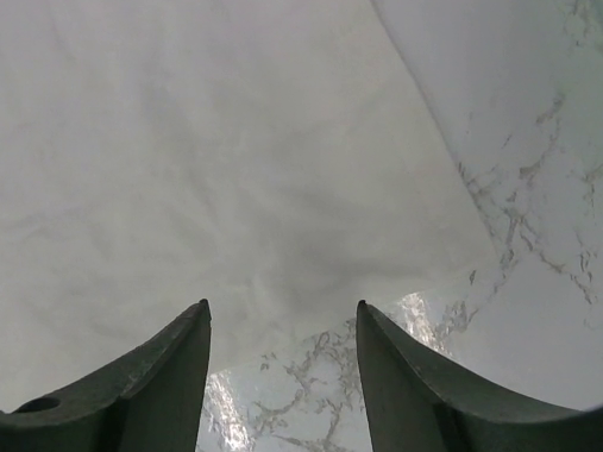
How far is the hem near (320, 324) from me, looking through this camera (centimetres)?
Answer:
21.6 centimeters.
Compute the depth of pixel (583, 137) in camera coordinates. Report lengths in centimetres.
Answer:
20.9 centimeters.
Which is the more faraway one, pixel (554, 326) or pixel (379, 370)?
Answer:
Pixel (554, 326).
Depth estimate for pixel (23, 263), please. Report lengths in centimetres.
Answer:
22.5 centimeters.
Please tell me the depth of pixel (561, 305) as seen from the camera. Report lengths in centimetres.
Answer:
20.9 centimeters.
